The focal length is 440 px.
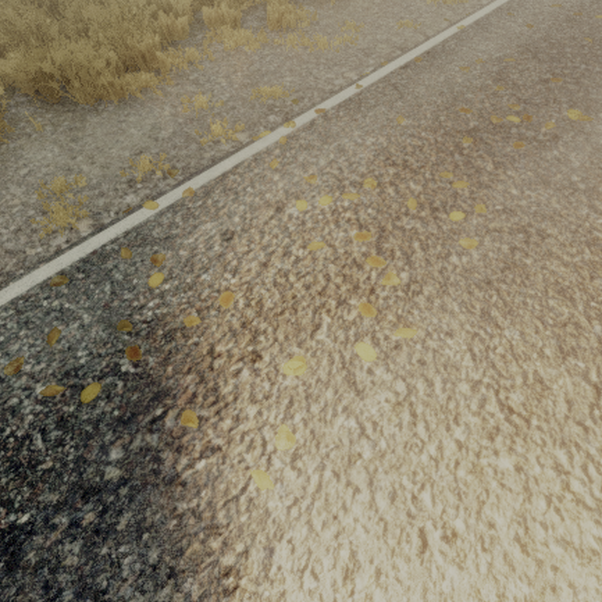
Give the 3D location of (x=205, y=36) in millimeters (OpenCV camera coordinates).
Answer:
(-1492, -4116, 6505)

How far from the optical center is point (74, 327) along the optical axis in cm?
336

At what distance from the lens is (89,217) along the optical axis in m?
4.24

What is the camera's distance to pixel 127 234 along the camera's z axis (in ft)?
12.9

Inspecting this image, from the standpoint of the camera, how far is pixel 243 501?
2.66 meters

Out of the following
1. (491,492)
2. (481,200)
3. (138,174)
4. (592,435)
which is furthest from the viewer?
(138,174)

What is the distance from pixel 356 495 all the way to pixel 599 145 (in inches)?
172

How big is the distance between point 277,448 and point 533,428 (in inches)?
62.8

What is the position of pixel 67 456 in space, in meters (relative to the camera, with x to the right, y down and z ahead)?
(-1.41, 0.92, 2.82)

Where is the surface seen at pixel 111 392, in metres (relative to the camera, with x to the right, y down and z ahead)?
(-1.26, 0.59, 3.05)

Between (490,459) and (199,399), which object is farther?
(199,399)

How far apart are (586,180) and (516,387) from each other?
8.23 feet

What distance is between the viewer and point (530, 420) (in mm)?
2905

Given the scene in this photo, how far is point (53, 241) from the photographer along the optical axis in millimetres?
4086

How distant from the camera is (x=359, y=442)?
283cm

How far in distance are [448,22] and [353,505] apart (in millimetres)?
7287

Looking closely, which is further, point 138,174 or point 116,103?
point 116,103

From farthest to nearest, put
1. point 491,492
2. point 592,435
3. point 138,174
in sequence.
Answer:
point 138,174 → point 592,435 → point 491,492

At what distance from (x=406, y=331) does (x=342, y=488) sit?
1150mm

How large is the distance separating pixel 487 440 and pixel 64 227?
3.98m

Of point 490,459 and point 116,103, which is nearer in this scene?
point 490,459

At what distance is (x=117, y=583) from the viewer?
2.45 m

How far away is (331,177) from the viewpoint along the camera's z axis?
4.32 meters
